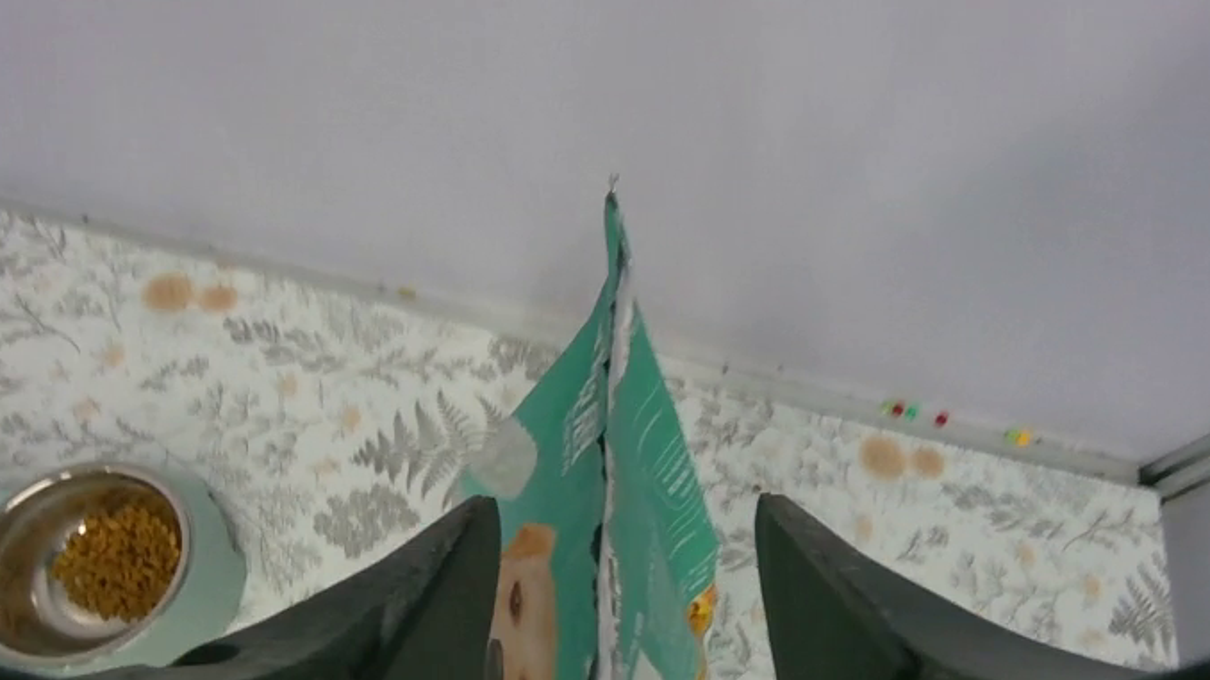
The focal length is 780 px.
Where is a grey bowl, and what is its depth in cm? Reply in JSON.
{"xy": [20, 614], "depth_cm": 48.9}
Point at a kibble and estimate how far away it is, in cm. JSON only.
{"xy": [115, 561], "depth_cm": 51.7}
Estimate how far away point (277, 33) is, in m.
0.46
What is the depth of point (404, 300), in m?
0.67
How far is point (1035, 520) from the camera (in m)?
0.65
